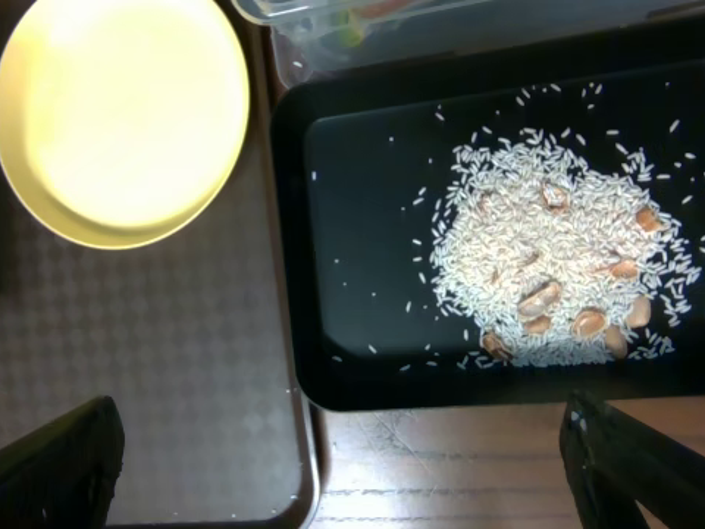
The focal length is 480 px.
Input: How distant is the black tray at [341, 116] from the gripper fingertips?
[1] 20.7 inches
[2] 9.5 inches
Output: 2
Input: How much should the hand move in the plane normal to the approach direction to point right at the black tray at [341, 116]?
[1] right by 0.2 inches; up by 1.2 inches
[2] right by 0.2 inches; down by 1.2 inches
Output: 1
